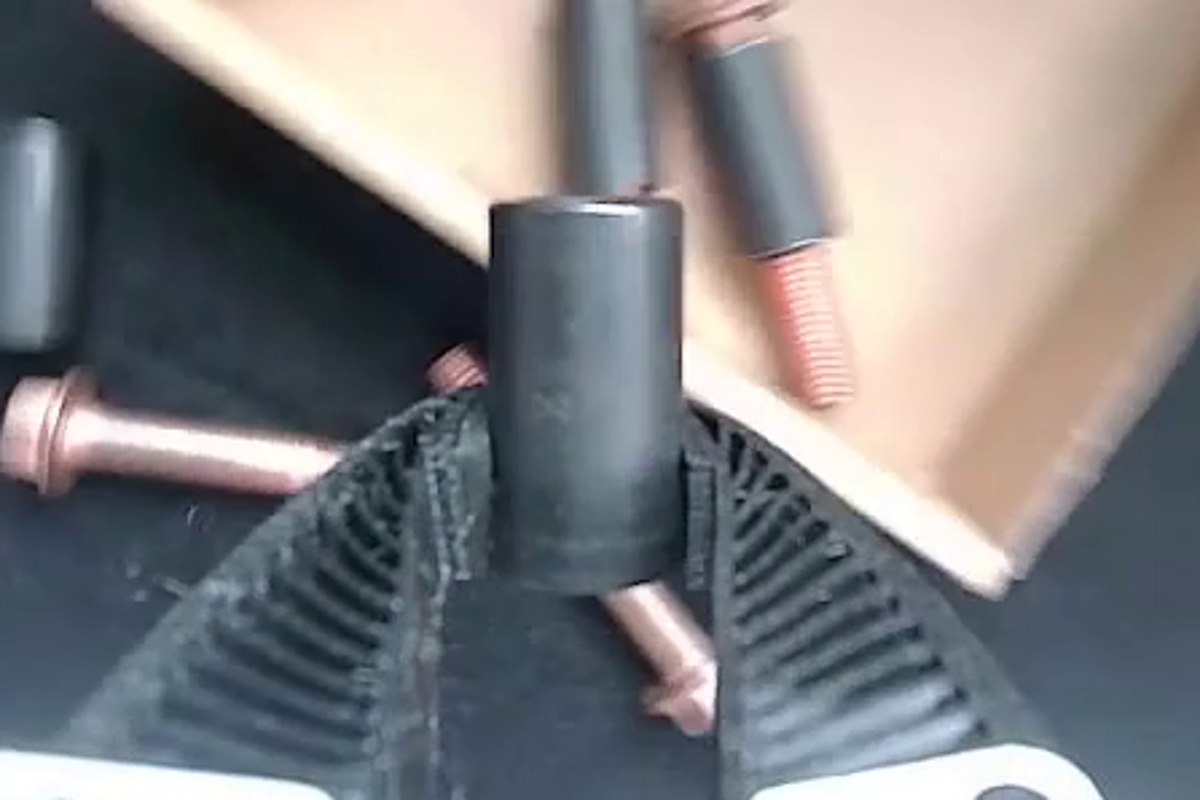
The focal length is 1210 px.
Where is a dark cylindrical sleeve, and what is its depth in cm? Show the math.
Pixel: (583, 318)
Endpoints: (584, 199), (587, 594)
Size in pixels = √((587 − 584)² + (594 − 199)²) = 395 px
True size ≈ 3.8 cm
Depth = focal length × true size / size in pixels = 1210 × 3.8 / 395 = 11.6 cm
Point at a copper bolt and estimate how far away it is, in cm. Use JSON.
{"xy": [60, 433], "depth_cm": 19.5}
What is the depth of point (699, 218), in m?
0.211
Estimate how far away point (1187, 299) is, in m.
0.188
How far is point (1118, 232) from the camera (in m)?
0.214
